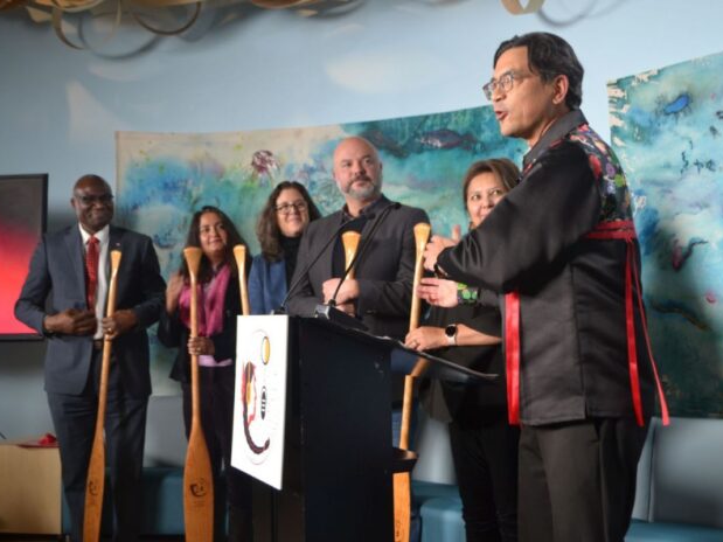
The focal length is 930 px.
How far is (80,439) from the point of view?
4.03m

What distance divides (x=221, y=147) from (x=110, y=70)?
85 centimetres

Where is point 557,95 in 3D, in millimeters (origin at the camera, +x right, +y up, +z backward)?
(419, 375, -1994)

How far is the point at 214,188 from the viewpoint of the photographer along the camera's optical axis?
5.03m

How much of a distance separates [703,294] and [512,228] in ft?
5.88

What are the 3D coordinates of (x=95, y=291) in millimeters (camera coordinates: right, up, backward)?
(-1200, -92, -4205)

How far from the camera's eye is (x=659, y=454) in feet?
10.6

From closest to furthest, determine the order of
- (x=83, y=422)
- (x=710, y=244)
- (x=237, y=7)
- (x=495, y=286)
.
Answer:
(x=495, y=286), (x=710, y=244), (x=83, y=422), (x=237, y=7)

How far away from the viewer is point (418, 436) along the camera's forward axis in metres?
4.22

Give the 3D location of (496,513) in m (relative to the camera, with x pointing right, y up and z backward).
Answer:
(0.40, -0.72, -2.76)

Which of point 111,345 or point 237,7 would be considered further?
point 237,7

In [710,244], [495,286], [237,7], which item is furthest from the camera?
[237,7]

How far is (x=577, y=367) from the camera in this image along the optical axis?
1804mm

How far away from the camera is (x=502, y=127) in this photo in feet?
6.63

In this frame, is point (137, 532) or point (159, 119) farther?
point (159, 119)

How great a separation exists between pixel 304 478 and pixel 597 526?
1.86 ft

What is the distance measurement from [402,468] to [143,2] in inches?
147

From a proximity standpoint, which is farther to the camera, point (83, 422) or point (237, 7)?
point (237, 7)

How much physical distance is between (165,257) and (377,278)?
2.04m

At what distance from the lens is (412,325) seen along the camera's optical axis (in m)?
3.19

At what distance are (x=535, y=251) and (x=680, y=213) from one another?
1.83m

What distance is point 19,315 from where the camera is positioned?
4173 mm

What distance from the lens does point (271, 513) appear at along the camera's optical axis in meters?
1.83
